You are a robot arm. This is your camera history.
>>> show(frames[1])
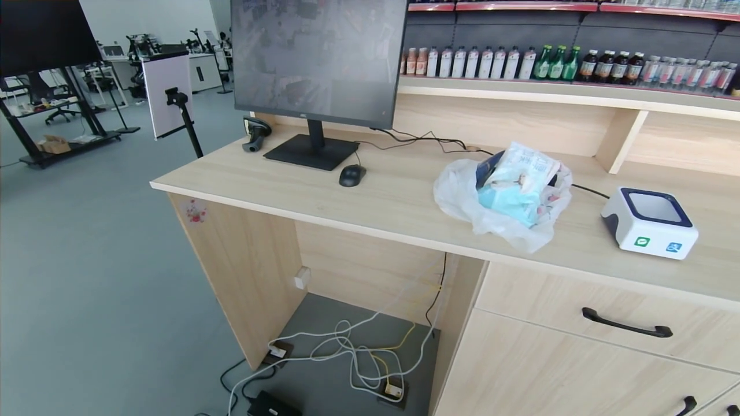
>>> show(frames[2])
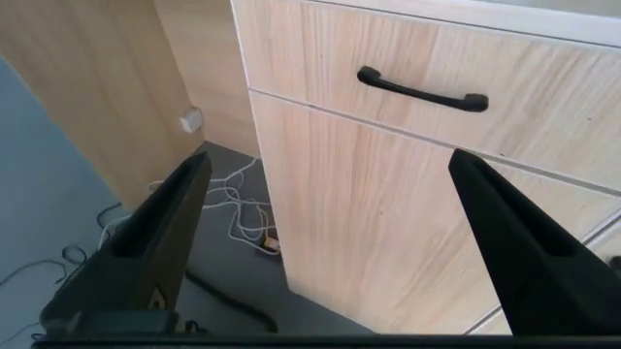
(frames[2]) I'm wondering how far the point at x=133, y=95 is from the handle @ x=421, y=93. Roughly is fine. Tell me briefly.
About 1153mm.
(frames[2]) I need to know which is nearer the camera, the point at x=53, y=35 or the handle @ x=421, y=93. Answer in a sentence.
The nearer one is the handle @ x=421, y=93.
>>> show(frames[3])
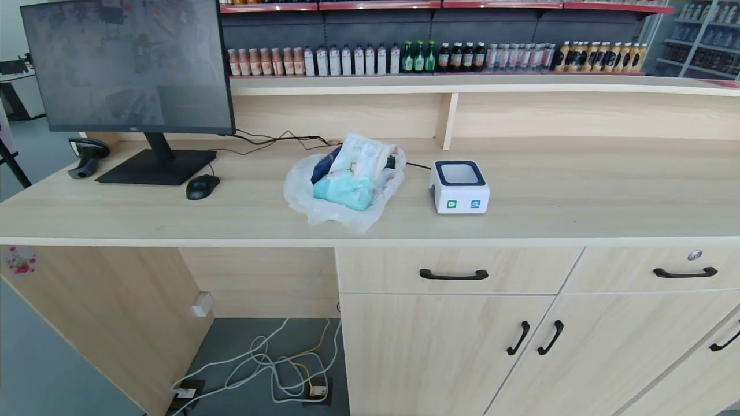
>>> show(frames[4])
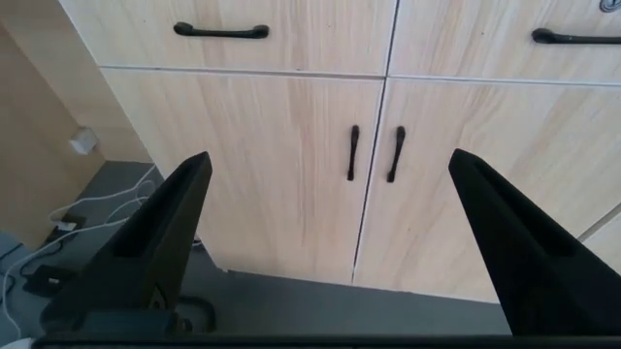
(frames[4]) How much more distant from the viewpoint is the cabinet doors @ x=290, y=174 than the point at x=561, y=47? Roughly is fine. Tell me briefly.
250mm farther.
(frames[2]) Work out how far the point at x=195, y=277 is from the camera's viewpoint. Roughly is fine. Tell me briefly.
1156mm or so.
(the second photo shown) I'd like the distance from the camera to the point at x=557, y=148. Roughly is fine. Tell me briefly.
329mm, roughly.
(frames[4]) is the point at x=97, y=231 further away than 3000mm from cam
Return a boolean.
false
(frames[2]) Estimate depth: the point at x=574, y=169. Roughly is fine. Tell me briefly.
Approximately 337mm.
